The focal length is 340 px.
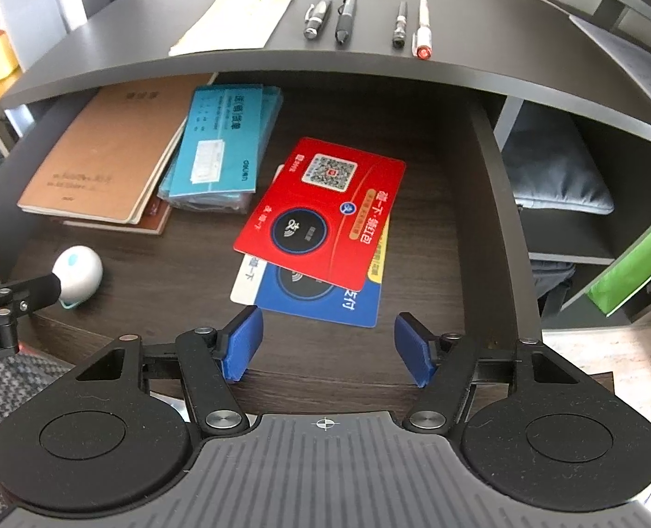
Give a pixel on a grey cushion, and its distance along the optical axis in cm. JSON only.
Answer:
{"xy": [553, 172], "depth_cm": 49.4}

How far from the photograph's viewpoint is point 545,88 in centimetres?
22.3

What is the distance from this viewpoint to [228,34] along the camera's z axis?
0.252 m

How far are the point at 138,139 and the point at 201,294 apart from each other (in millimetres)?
215

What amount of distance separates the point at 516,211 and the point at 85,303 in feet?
1.374

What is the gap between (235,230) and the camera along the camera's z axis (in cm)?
34.3

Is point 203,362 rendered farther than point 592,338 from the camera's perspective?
No

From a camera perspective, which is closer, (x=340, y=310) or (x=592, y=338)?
(x=340, y=310)

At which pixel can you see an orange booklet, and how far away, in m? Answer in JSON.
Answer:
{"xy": [109, 151], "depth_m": 0.346}

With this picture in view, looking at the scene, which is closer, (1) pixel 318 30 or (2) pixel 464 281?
(1) pixel 318 30

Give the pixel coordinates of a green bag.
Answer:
[632,269]

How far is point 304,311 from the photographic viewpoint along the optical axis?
0.986 feet

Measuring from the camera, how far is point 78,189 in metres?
0.315

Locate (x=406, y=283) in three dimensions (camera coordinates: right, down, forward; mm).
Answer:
(75, 18, 315)

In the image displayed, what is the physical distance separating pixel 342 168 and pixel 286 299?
0.168 m

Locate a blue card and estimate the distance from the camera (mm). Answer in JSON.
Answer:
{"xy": [322, 297], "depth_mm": 308}

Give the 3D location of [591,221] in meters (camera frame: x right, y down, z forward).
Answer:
(0.506, -0.079, 0.518)

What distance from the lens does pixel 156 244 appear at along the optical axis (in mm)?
336

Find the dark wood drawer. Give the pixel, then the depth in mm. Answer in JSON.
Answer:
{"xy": [503, 227], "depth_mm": 241}

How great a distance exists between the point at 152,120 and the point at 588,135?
0.801 meters

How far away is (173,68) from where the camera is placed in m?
0.242

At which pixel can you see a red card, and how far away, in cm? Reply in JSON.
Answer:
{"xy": [322, 213], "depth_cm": 35.2}

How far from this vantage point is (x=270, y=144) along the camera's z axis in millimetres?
403
